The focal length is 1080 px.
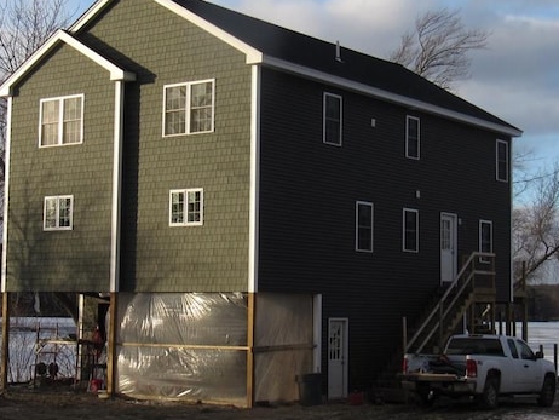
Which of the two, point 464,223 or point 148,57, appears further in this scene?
point 464,223

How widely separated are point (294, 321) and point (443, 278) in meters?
7.46

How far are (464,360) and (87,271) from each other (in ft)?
34.9

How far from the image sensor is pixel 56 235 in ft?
98.7

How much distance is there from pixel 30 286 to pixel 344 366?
9.10 m

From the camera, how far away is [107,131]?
95.1 feet

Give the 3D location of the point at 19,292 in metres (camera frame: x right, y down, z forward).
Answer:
(-7.47, 2.37, 30.94)

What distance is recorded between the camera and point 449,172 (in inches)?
1327

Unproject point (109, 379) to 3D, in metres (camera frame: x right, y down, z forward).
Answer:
(-4.50, 4.49, 28.56)

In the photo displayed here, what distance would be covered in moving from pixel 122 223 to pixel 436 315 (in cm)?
966

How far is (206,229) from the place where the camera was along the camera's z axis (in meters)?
27.1

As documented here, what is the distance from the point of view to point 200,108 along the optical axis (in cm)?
2746

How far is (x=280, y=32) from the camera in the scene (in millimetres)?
32225

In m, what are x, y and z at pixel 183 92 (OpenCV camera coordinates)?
(-2.49, -3.04, 27.83)

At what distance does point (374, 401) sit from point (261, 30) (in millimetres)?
10812

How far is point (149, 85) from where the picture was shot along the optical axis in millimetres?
28490

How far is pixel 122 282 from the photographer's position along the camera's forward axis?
2855 cm

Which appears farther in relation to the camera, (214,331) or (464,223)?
(464,223)

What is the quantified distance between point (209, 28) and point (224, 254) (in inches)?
227

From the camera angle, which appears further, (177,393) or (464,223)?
(464,223)

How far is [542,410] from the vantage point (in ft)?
82.3
